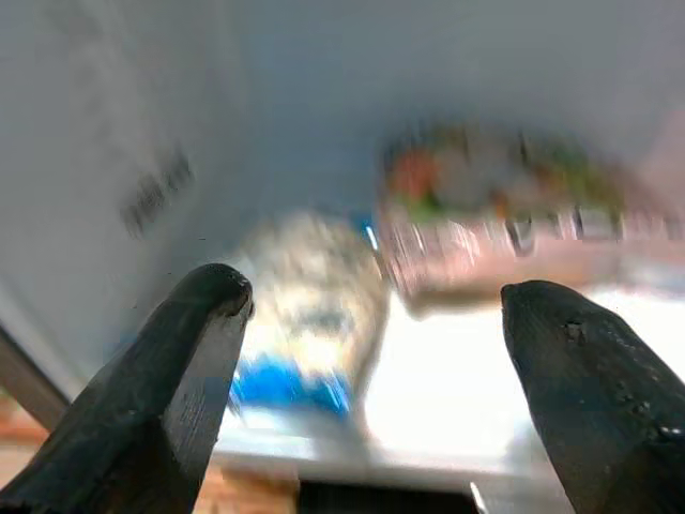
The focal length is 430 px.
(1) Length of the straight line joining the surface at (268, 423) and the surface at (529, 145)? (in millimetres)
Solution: 210 millimetres
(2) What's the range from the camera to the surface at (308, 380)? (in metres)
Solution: 0.162 metres
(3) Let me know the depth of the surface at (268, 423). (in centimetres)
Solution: 16.5 centimetres
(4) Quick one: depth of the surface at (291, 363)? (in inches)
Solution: 6.5 inches
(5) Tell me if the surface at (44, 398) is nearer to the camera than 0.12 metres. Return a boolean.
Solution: False
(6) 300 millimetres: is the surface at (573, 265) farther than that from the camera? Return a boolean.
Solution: False
